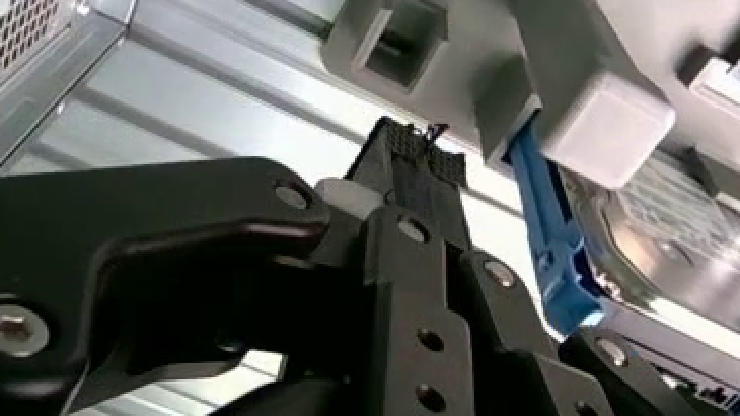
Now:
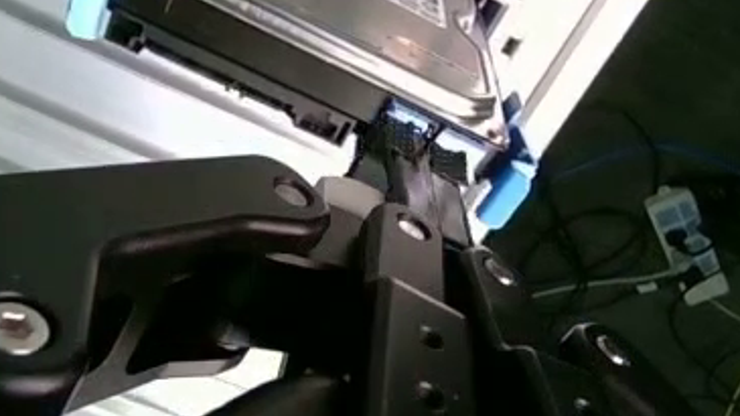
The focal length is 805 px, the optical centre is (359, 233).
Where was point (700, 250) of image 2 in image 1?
out of view
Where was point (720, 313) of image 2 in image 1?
out of view
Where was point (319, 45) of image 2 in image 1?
[730, 340]
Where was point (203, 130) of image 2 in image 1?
hidden
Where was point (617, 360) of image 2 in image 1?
on the gripper
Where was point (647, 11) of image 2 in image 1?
hidden
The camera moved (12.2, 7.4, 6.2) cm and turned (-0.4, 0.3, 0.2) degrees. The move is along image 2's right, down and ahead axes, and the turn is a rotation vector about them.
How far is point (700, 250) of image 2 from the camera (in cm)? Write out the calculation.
In image 1: out of view, so can't triangulate
Estimated depth ≈ 128.6 cm
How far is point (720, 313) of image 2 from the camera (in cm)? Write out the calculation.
In image 1: out of view, so can't triangulate
Estimated depth ≈ 137.1 cm
